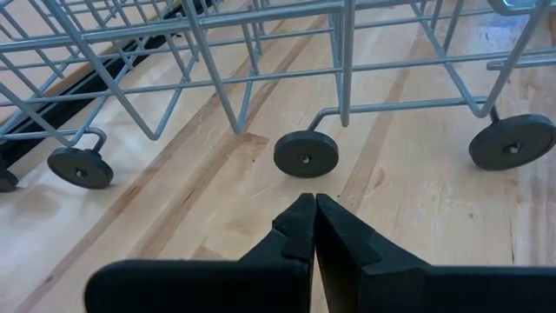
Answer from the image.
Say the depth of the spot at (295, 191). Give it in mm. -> 207 mm
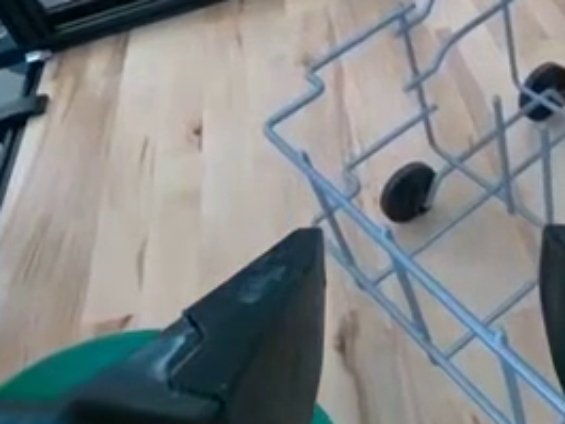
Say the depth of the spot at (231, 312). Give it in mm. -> 79 mm
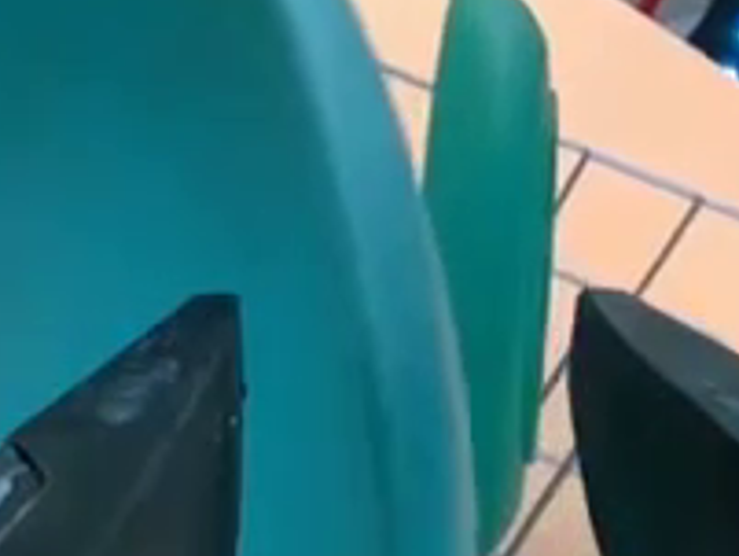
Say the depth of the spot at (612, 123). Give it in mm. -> 1044 mm
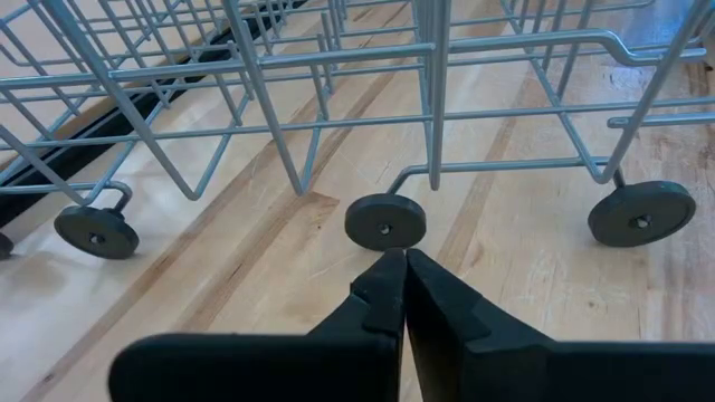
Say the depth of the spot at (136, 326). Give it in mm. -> 204 mm
